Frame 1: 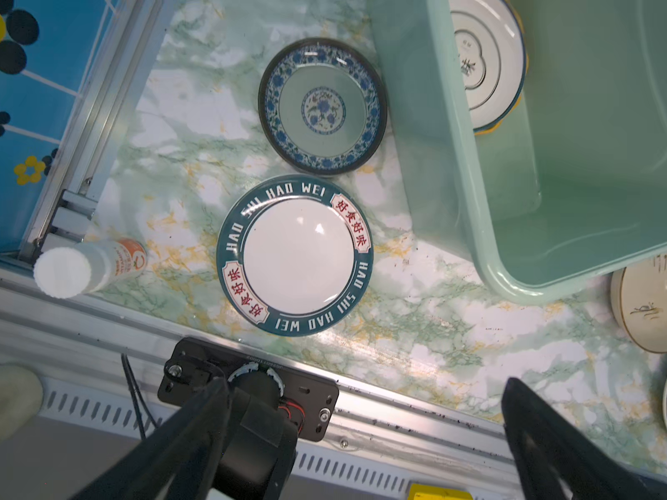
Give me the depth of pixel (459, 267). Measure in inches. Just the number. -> 15
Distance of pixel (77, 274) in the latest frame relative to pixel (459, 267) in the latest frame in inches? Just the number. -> 16
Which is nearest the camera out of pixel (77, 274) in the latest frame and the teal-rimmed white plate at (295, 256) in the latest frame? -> pixel (77, 274) in the latest frame
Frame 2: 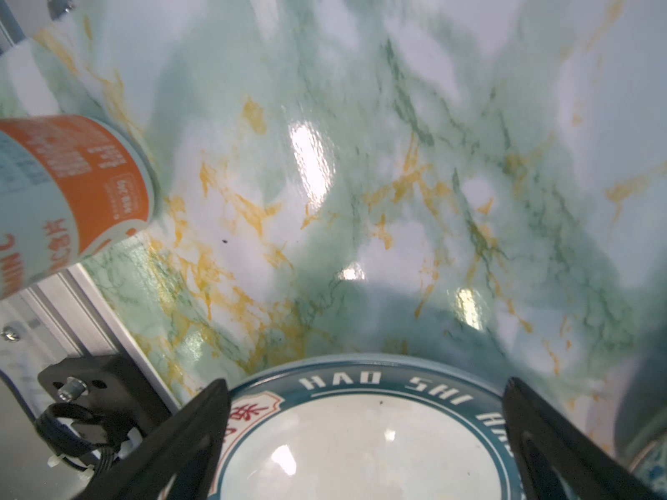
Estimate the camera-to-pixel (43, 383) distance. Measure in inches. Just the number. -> 7
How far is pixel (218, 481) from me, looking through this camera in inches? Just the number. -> 7
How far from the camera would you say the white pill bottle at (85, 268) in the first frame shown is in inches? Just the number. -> 10
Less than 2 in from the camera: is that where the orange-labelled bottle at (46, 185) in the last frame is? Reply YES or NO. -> NO
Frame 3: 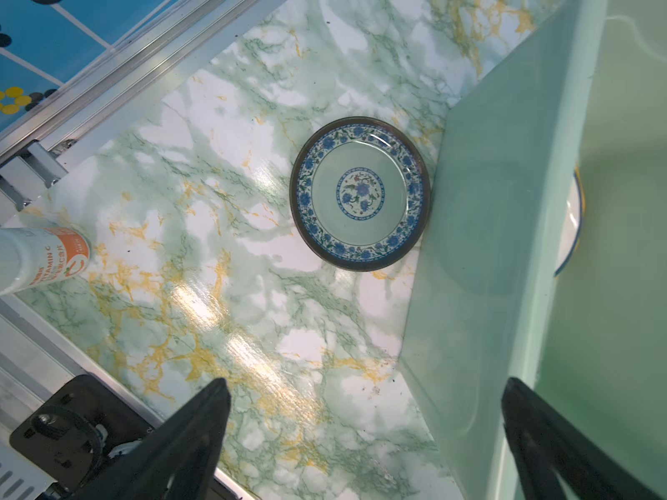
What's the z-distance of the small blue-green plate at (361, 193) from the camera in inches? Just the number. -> 12
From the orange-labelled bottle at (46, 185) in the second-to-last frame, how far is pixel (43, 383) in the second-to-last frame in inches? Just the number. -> 6
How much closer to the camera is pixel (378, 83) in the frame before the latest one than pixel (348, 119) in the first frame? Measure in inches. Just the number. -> 10
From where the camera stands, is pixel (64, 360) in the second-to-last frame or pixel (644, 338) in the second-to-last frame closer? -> pixel (644, 338) in the second-to-last frame
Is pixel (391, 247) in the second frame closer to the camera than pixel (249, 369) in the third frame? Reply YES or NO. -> YES
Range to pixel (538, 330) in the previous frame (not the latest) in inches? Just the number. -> 4
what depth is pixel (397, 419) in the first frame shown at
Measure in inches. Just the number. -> 15
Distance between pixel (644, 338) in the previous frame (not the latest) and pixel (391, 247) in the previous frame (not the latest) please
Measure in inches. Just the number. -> 4
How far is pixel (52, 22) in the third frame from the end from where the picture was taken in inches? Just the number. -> 12
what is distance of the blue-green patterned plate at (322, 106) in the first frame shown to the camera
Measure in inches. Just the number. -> 13
